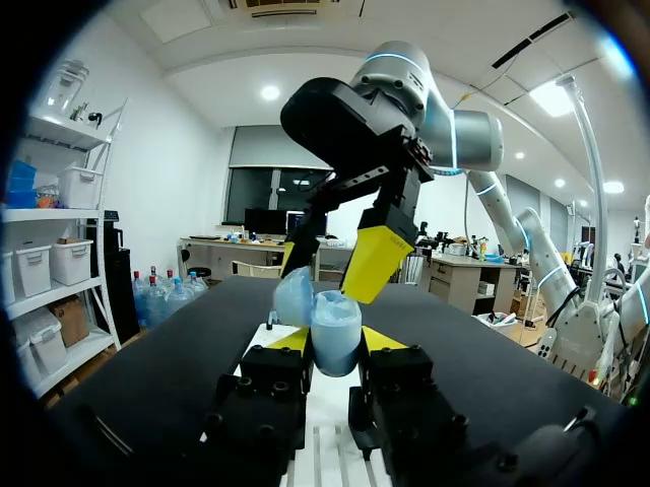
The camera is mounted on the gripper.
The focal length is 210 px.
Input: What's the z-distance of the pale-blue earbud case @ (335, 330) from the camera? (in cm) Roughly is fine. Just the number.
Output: 11
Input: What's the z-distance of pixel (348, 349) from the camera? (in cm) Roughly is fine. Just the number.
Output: 11
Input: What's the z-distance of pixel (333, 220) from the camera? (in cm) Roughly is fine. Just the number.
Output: 294
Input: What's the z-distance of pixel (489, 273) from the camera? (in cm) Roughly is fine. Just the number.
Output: 182
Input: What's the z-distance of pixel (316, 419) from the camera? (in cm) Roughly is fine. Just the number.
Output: 15
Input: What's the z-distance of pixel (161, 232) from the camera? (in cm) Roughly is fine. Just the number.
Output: 179
